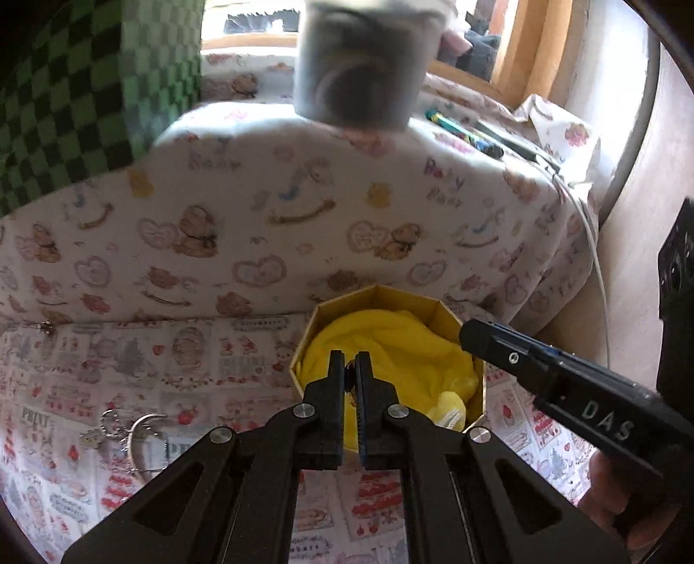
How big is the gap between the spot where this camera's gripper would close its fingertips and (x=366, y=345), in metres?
0.056

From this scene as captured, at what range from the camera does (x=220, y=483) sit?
0.160 feet

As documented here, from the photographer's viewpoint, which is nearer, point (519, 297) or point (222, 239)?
point (222, 239)

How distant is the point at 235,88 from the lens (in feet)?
0.507

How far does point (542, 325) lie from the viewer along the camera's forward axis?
0.959ft

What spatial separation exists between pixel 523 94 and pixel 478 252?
10.53 inches

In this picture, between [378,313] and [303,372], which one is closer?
[303,372]

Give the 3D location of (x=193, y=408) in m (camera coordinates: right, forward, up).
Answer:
(-0.103, 0.146, -0.080)

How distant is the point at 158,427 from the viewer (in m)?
0.130

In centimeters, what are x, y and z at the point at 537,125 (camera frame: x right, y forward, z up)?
(23.0, 21.1, 19.7)

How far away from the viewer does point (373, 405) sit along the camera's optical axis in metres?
0.084

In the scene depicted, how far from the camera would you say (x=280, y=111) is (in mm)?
126

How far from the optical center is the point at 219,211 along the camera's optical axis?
0.130 m

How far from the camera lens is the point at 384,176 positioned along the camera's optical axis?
0.134 metres

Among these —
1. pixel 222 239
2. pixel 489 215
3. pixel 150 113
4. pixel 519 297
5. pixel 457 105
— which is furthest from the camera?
pixel 519 297

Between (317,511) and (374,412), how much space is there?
101 millimetres

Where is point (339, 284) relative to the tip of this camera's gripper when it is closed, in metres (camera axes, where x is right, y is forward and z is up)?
(-0.004, 0.069, 0.039)

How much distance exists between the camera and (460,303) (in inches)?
10.17

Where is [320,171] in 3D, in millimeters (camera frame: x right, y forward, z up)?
(-13, 128, 61)

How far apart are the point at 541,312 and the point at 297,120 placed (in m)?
0.367

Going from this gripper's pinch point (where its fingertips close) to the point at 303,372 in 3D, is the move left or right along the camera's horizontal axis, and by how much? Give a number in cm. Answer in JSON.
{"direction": "left", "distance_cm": 2.5}

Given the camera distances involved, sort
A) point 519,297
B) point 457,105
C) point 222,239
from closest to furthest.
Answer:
1. point 222,239
2. point 457,105
3. point 519,297

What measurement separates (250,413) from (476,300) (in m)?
0.242

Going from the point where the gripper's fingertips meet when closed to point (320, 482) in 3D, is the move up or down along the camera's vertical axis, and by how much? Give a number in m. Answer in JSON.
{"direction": "down", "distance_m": 0.082}

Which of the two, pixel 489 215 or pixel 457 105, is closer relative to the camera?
pixel 489 215

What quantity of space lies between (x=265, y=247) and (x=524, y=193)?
0.188 meters

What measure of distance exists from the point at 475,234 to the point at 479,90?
0.702 feet
